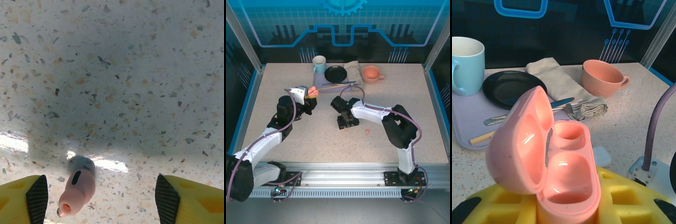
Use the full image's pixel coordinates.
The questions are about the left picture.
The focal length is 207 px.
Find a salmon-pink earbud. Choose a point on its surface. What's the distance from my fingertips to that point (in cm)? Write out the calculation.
Where the fingertips would meet: pixel (101, 185), depth: about 9.3 cm
Salmon-pink earbud: pixel (76, 187), depth: about 9.8 cm
Ahead = object depth - fingertip depth = 9.8 - 9.3 = 0.5 cm
Right of the fingertips: about -1.2 cm
Down from the fingertips: about 0.3 cm
Total distance = sqrt(ahead^2 + right^2 + down^2) = sqrt(0.5^2 + (-1.2)^2 + 0.3^2) = 1.3 cm
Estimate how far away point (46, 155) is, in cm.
10.7
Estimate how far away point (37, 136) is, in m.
0.10
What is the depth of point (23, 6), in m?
0.09
